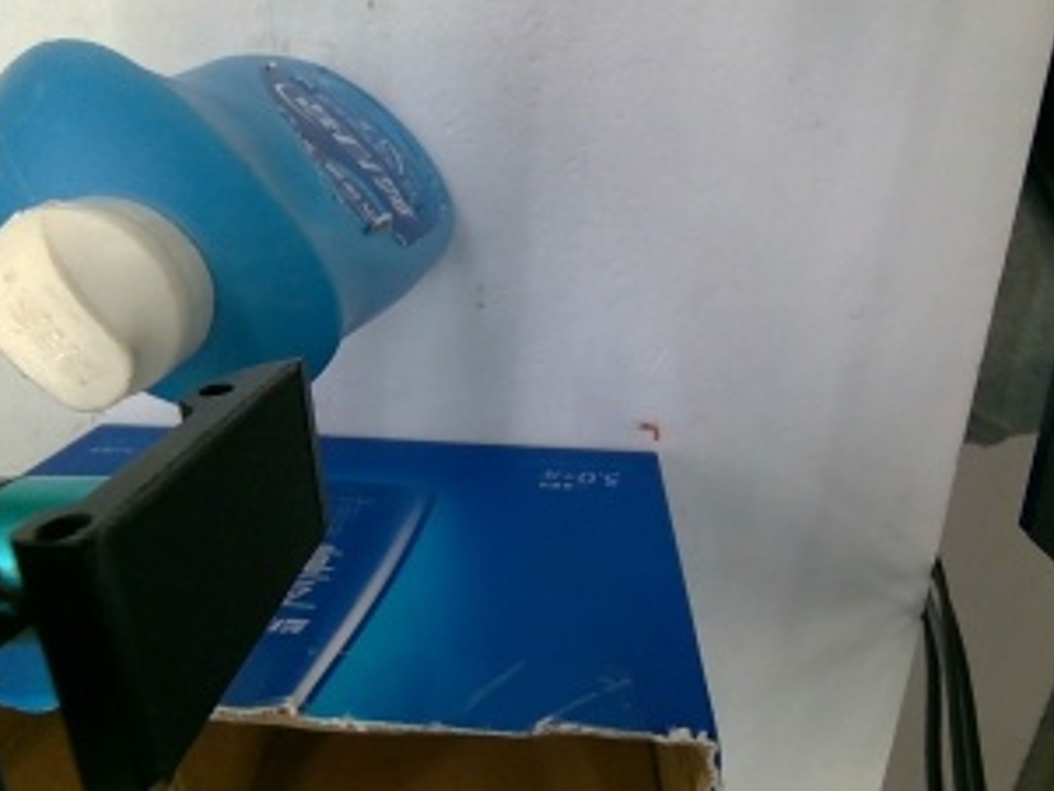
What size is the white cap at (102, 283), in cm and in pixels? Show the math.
Physical size ~ 3.2 cm
Opposite edges: (20, 366), (166, 220)
Size in the image = sqrt((166 - 20)**2 + (366 - 220)**2) = 206 px
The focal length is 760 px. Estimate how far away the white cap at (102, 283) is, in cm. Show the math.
Distance from the camera = focal length * physical size / size in the image = 760 * 3.2 / 206 = 11.8 cm
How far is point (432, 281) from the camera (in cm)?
31.5
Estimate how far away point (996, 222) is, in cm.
31.7
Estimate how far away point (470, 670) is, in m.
0.206
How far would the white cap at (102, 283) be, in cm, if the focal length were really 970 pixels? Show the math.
Distance from the camera = focal length * physical size / size in the image = 970 * 3.2 / 206 = 15.1 cm
